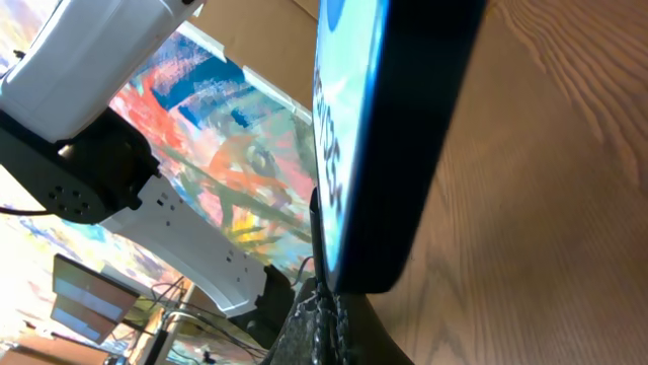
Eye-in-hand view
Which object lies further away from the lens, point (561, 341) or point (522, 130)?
point (522, 130)
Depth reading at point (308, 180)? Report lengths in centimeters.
roughly 108.8 centimeters
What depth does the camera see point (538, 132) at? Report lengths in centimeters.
roughly 39.4 centimeters
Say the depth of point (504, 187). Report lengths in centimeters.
roughly 39.1 centimeters
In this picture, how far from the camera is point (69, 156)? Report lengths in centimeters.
roughly 27.9 centimeters
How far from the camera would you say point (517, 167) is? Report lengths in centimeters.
roughly 39.2 centimeters
